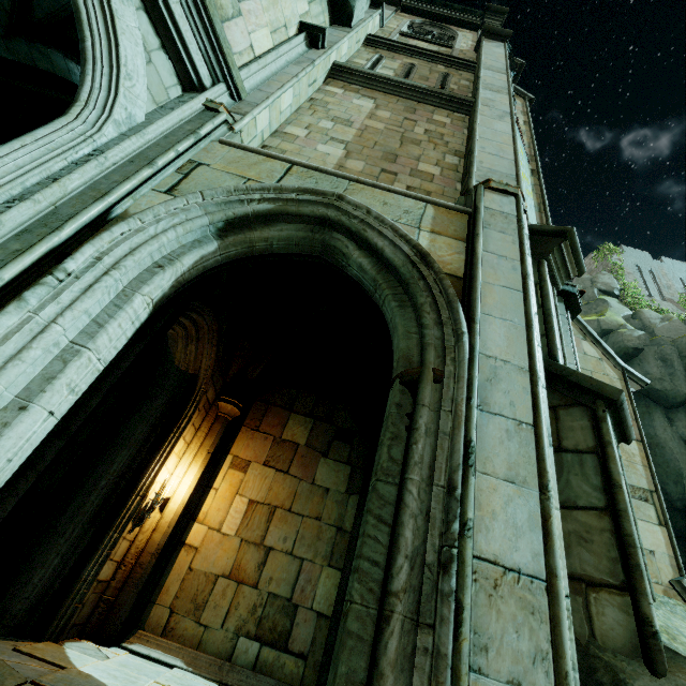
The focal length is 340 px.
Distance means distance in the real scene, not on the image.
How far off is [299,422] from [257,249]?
5.76 m

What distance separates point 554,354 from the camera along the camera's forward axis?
361 cm

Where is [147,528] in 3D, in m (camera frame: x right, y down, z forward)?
(-3.70, 3.51, 6.48)

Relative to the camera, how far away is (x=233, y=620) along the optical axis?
634 cm

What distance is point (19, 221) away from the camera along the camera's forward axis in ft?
9.54

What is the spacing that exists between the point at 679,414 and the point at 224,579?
20.7 metres

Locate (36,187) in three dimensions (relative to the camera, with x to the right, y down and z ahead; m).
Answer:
(-2.81, -1.43, 3.15)

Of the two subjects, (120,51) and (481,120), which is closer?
(120,51)

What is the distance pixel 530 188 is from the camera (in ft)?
23.7

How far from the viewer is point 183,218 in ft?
11.5

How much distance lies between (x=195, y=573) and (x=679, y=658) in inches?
285

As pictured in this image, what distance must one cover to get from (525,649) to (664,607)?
5.40 feet

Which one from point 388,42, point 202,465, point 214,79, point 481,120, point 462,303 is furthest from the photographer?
point 388,42

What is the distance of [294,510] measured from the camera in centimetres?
757

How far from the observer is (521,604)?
1.83 m

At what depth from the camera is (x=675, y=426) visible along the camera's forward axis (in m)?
16.1

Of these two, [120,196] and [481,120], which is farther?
[481,120]

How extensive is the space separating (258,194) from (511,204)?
317 centimetres

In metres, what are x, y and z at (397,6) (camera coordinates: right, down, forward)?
(2.23, -13.85, 14.14)

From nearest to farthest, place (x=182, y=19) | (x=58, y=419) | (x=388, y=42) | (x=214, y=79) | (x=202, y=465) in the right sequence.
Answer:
(x=58, y=419), (x=182, y=19), (x=214, y=79), (x=202, y=465), (x=388, y=42)

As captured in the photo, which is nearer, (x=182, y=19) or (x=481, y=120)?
(x=182, y=19)

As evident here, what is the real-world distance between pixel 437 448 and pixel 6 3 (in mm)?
9567

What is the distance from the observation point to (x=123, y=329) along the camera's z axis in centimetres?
298
